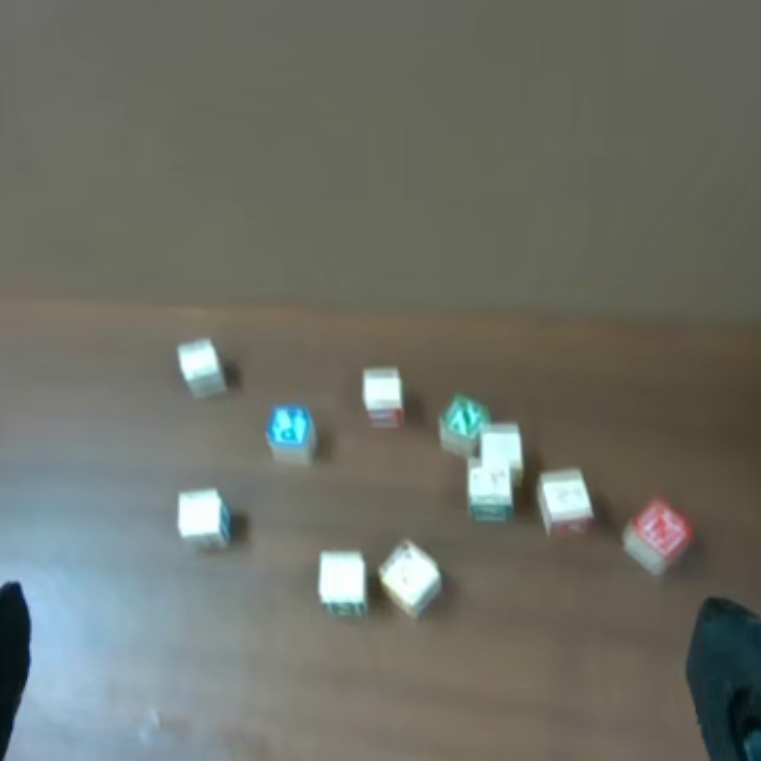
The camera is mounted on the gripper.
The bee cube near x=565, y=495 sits 488 mm from the camera.
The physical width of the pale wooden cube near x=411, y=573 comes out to 38 mm.
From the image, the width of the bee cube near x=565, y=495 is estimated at 36 mm.
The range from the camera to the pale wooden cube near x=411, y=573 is 468 mm.
